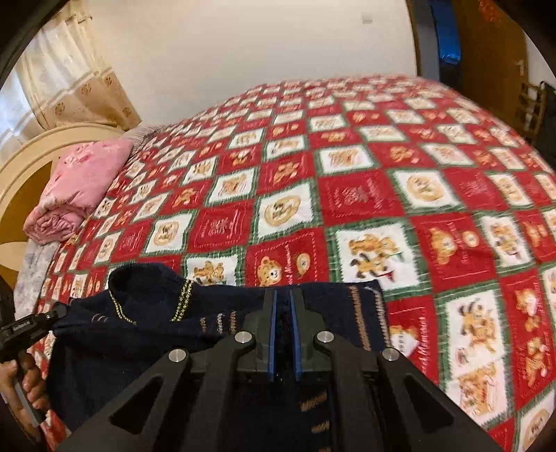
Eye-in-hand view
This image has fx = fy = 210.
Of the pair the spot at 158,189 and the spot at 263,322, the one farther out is the spot at 158,189.
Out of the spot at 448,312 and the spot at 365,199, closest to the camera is the spot at 448,312.
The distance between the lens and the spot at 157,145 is 74 centimeters.
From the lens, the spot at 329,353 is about 7 centimeters away.
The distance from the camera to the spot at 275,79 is 136 centimeters.
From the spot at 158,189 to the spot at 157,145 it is 48 centimeters.
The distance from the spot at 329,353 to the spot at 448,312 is 15 centimeters.
